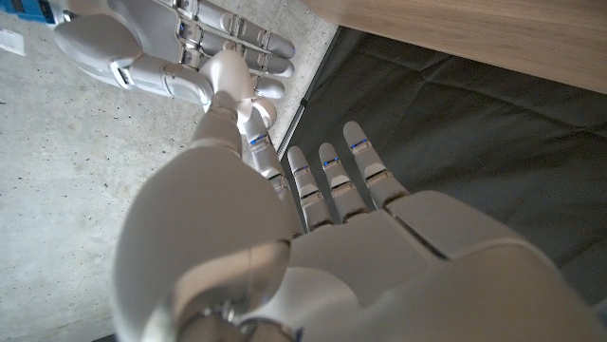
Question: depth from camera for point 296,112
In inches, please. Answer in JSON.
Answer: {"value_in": 35.1}

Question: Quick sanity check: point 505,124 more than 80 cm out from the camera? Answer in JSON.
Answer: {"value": false}

